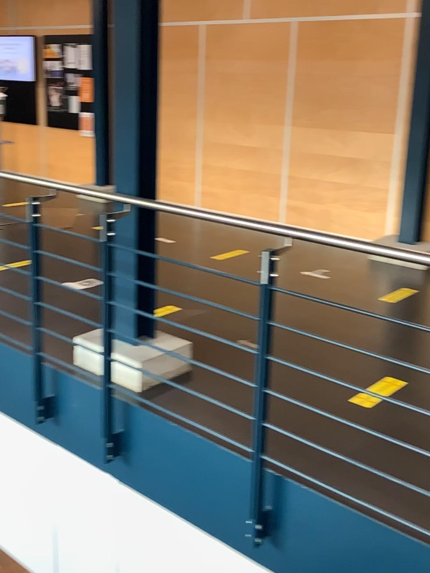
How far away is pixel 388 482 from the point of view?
9.02 ft

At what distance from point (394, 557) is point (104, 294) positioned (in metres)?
1.63

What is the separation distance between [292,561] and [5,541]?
90.2 inches

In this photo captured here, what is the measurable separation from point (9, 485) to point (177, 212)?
219cm

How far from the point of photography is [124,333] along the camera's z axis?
11.4 feet

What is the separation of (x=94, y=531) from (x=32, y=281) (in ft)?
4.41

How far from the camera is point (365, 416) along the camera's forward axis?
3174mm

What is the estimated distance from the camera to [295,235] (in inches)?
105

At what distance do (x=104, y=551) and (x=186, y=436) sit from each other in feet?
3.36

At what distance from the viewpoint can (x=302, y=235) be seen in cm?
264

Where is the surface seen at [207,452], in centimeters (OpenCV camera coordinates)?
(-4, 71, 305)

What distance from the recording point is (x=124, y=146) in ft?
11.1

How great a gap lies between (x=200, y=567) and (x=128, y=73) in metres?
2.33

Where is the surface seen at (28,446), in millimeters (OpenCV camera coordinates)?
(-1051, 898, 4004)

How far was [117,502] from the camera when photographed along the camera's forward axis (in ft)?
11.6

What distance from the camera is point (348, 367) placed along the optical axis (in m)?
3.90

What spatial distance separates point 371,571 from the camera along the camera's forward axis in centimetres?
259

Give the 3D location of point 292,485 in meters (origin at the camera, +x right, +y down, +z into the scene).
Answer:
(0.30, 0.77, 2.79)
